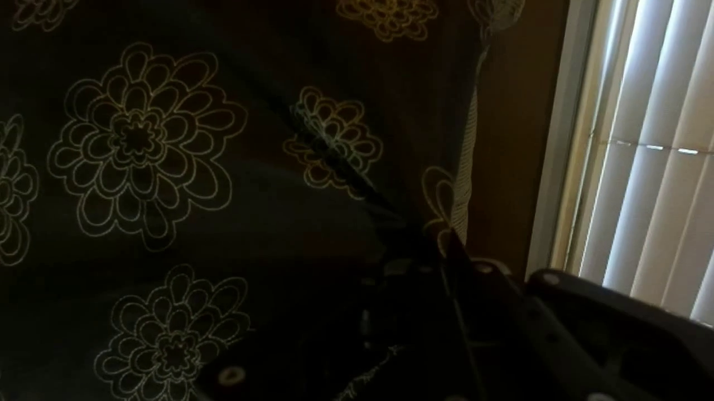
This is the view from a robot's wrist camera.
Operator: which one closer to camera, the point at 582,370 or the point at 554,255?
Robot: The point at 582,370
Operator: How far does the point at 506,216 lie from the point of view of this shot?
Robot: 90.0 centimeters
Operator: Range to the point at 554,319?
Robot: 9.6 centimeters
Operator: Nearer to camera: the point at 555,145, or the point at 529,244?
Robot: The point at 555,145
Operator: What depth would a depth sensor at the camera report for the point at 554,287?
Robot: 11.6 centimeters
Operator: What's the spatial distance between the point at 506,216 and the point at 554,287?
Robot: 82.8 centimeters
